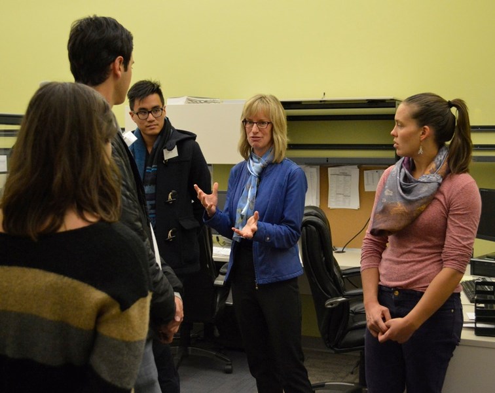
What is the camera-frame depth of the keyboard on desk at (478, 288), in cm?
278.5
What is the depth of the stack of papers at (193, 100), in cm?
393.6
